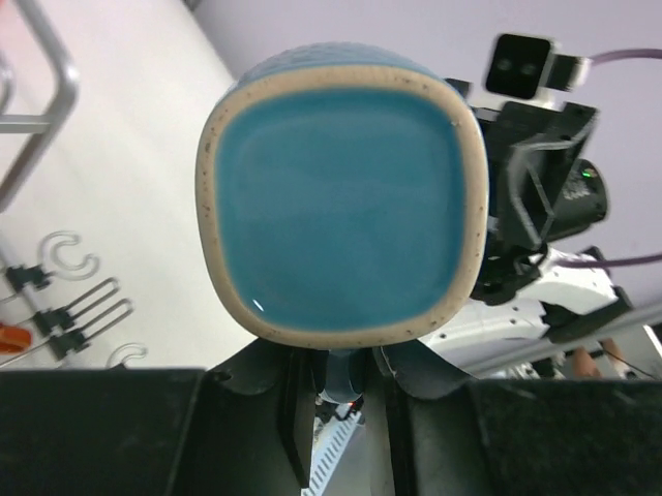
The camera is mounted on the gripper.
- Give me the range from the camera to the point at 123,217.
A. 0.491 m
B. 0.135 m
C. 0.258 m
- A
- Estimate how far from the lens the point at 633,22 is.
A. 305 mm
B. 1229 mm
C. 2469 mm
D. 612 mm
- D
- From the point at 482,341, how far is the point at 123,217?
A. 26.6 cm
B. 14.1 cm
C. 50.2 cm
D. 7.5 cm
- C
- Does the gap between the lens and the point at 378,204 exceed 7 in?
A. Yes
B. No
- B
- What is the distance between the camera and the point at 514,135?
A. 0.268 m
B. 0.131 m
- A
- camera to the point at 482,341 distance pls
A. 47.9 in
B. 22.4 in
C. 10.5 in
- B
